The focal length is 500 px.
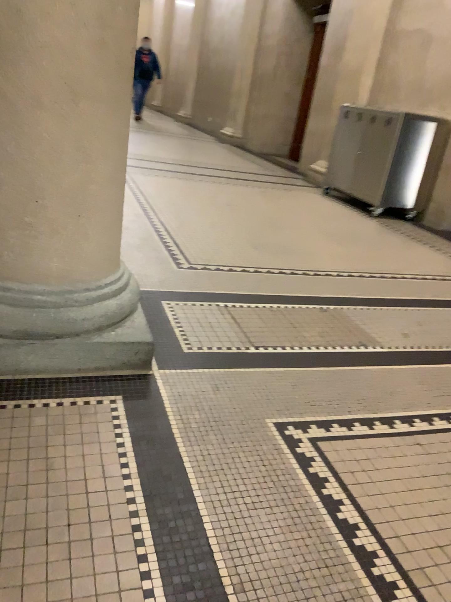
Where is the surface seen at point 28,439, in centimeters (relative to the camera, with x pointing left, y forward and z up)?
(51, 131, -38)

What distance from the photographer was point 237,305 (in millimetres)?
2387

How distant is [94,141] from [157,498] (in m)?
1.03

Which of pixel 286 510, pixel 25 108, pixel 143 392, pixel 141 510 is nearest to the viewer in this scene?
pixel 141 510

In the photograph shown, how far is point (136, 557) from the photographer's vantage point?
1.04 metres

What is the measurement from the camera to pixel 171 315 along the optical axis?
217cm

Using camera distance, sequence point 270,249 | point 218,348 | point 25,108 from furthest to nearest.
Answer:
point 270,249 → point 218,348 → point 25,108

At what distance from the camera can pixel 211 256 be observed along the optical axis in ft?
9.94

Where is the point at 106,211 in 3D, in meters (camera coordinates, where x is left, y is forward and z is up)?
(0.39, 1.66, 0.27)

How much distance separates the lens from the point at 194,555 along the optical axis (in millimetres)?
1067

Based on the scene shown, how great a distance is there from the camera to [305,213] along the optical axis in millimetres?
4742

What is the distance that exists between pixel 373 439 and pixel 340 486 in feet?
0.94

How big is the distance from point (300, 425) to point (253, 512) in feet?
1.36

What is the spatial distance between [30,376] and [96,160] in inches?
28.1

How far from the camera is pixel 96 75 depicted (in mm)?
1433

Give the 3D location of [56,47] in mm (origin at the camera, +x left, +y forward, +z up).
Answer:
(454, 1349, 666)

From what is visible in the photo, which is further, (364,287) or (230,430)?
(364,287)

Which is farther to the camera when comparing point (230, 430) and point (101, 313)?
point (101, 313)

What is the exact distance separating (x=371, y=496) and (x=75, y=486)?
2.50 feet

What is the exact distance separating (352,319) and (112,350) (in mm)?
1256

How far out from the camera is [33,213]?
4.94 ft

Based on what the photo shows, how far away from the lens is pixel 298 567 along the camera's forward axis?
3.57ft

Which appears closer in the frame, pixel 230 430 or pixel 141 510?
pixel 141 510
